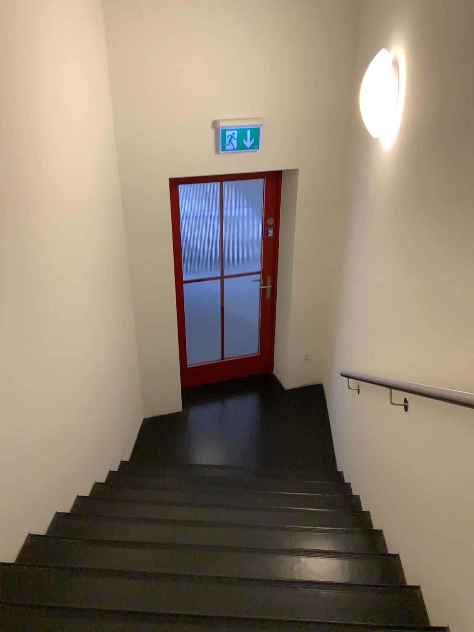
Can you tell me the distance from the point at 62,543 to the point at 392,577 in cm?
143

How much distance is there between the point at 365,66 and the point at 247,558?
9.65 ft

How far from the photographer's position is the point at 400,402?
89.4 inches

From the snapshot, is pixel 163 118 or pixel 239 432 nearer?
pixel 163 118

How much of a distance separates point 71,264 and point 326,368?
9.56 ft

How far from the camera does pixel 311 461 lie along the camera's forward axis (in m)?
4.00

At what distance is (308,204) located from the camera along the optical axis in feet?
14.3

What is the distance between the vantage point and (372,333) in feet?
9.39

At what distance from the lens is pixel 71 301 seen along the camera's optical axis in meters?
2.78

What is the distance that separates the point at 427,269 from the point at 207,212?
308cm

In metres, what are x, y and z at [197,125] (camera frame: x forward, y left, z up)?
(3.72, 0.27, 1.30)

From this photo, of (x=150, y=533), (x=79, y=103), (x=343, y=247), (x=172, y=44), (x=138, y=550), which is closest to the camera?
(x=138, y=550)

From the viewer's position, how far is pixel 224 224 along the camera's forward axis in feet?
16.1

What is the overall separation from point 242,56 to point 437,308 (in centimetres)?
255

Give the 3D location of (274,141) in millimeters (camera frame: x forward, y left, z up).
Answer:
(3945, -286, 1264)

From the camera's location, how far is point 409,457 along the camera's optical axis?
2.13m

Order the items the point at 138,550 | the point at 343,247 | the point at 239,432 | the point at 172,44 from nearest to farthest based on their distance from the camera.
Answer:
the point at 138,550, the point at 172,44, the point at 343,247, the point at 239,432

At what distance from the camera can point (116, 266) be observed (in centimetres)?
365

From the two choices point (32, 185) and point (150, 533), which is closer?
point (32, 185)

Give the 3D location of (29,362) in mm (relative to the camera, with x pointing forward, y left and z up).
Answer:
(2305, 905, -236)

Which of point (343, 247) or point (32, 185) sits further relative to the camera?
point (343, 247)

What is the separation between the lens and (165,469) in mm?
3717

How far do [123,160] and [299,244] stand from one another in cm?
166
